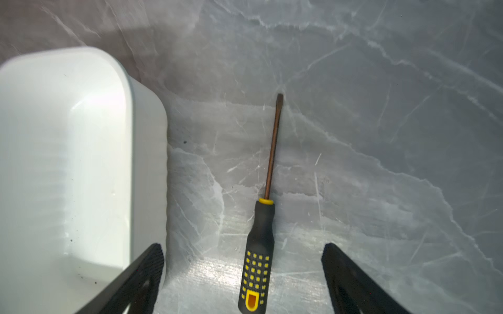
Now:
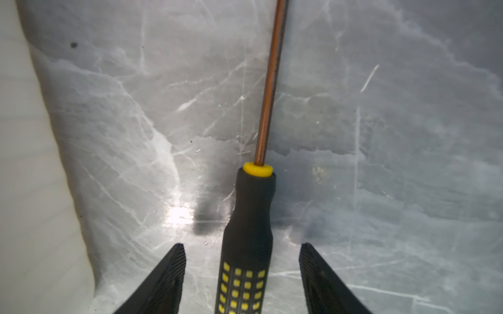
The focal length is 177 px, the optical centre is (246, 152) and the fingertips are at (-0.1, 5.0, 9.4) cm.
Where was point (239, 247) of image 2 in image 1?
[256, 241]
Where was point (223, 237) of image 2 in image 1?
[246, 243]
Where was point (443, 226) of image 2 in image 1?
[376, 242]
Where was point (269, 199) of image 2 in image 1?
[272, 217]
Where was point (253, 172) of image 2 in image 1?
[263, 202]
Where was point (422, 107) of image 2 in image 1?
[346, 172]
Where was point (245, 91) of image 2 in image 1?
[260, 163]
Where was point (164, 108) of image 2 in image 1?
[221, 170]
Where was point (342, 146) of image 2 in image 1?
[310, 191]
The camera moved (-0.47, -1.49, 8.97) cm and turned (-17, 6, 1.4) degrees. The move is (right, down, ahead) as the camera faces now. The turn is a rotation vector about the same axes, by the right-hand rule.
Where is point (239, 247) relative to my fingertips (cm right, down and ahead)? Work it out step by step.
Same point in image 1: (256, 241)
Lens distortion: small
Corrected for the turn = (256, 241) rotated by (17, -6, -1.4) degrees = (239, 182)
Shift in y = 182 - 247 = -65 px
Pixels from centre = 182 - 152 = 30 px
Depth = (focal length · move down - pixels from centre · move ahead) / shift = (177 · (-1.49) - 30 · 8.97) / (-65) = (-263.73 - 269.1) / (-65) = -532.83 / (-65) = 8.2 cm
Right of the camera ≈ -0.3 cm
Down from the camera ≈ 4.1 cm
Offset = (right, down, depth) - fingertips = (-0.3, 4.1, 8.2) - (-0.1, 5.0, 9.4) = (-0.2, -0.9, -1.2) cm
Between the fingers? maybe
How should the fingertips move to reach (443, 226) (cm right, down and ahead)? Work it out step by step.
Same point in image 1: (376, 242)
Lens distortion: small
Corrected for the turn = (376, 242) rotated by (17, -6, -1.4) degrees = (341, 177)
Shift in x = 341 - 443 = -102 px
Pixels from centre = 341 - 246 = 95 px
Depth = (focal length · move right - pixels from centre · move ahead) / shift = (177 · (-0.47) - 95 · 8.97) / (-102) = (-83.19 - 852.15) / (-102) = -935.34 / (-102) = 9.2 cm
Right of the camera ≈ 10.2 cm
Down from the camera ≈ 3.6 cm
Offset = (right, down, depth) - fingertips = (10.2, 3.6, 9.2) - (-0.1, 5.0, 9.4) = (10.3, -1.4, -0.2) cm
Between the fingers? no
